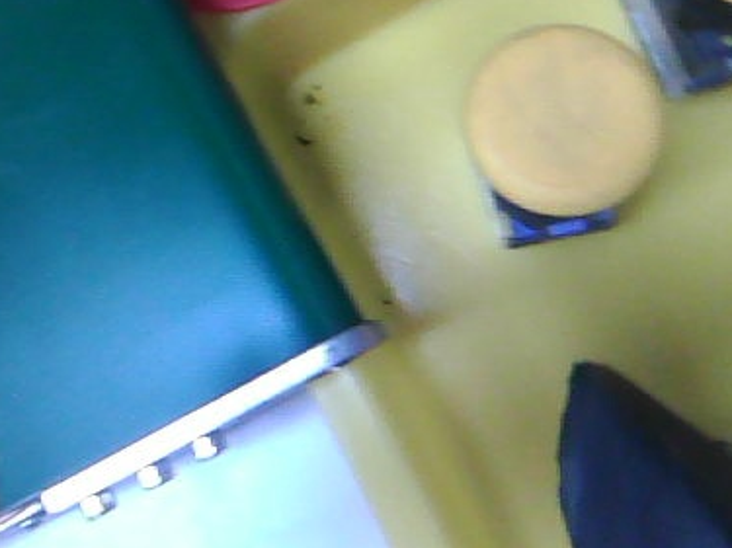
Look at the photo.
Q: What's the depth to the surface at [510, 293]? [mm] Reply in plain English.
A: Roughly 268 millimetres from the viewpoint.
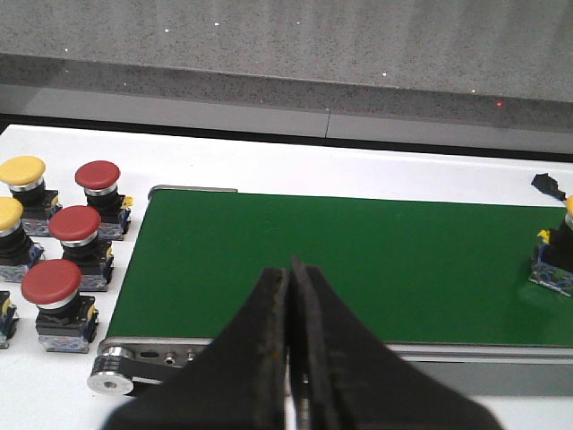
Q: What's the depth to the surface at [319, 193]? [mm] Reply in plain English.
A: Roughly 523 millimetres from the viewpoint.
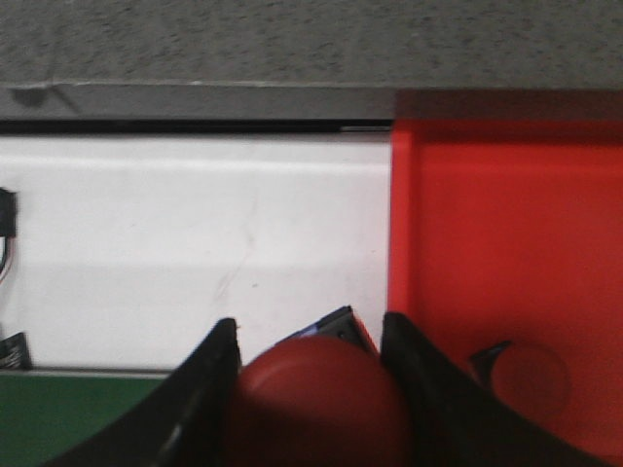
Q: What's the depth to the surface at [271, 237]? [mm] Reply in plain English.
A: Roughly 356 millimetres from the viewpoint.
